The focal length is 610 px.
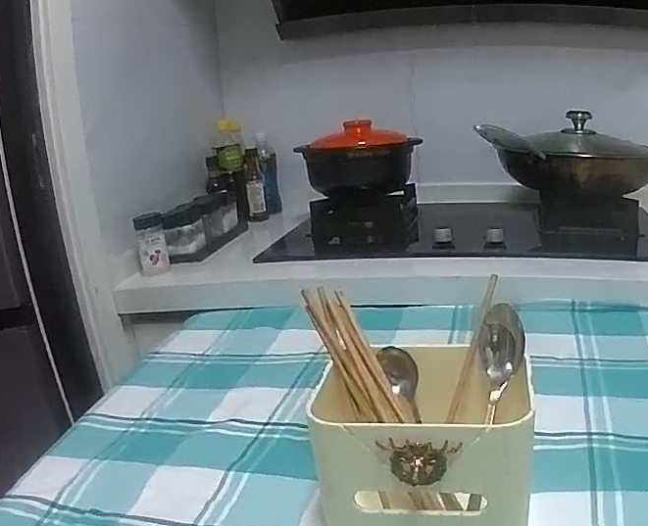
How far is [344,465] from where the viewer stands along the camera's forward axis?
0.407 meters

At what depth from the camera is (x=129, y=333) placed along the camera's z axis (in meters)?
1.094

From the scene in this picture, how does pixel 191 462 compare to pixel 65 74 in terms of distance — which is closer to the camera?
pixel 191 462

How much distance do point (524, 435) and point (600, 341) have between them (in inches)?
16.96

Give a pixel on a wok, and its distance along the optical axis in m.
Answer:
[573, 156], 0.946 m

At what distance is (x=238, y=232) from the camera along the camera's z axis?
1.323m

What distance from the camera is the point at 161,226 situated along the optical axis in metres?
1.099

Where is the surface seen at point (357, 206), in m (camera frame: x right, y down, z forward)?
(0.063, -0.112, 1.184)

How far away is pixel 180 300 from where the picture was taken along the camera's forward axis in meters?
1.028

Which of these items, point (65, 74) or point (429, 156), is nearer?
point (65, 74)

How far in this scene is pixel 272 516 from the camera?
490 mm

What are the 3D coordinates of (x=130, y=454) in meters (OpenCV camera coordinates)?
(-0.219, 0.199, 0.621)

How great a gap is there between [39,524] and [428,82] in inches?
47.40

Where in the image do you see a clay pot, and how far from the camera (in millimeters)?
(362, 156), 1120 millimeters

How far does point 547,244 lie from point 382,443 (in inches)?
27.85

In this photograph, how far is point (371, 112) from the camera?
56.26 inches

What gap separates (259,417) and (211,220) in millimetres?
646

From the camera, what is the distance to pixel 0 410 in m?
1.192

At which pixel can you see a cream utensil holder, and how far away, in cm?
(423, 464), 38.7 cm

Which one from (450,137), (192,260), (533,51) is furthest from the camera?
(450,137)
